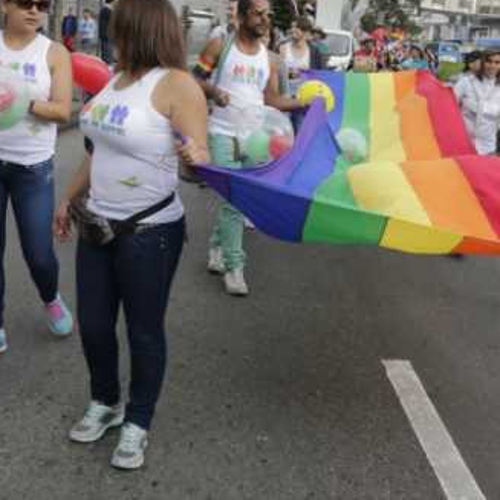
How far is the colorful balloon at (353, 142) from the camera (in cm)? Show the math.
Edges: (351, 127), (351, 162)
Actual size ≈ 22.0 cm
Size in the image = 162 - 127 = 35 px
Focal length ≈ 890 px
Distance = focal length · actual size / size in the image = 890 · 22.0 / 35 = 559.4 cm
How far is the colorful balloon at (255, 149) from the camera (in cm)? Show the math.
Edges: (257, 128), (257, 165)
Actual size ≈ 19.7 cm
Size in the image = 165 - 128 = 37 px
Distance = focal length · actual size / size in the image = 890 · 19.7 / 37 = 473.9 cm
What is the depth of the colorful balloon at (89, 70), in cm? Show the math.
Edges: (91, 54), (91, 94)
Actual size ≈ 20.7 cm
Size in the image = 94 - 54 = 40 px
Distance = focal length · actual size / size in the image = 890 · 20.7 / 40 = 460.6 cm
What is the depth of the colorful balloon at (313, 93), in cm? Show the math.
Edges: (296, 88), (335, 101)
Actual size ≈ 31.7 cm
Size in the image = √((335 - 296)² + (101 - 88)²) = 41 px
Distance = focal length · actual size / size in the image = 890 · 31.7 / 41 = 688.1 cm
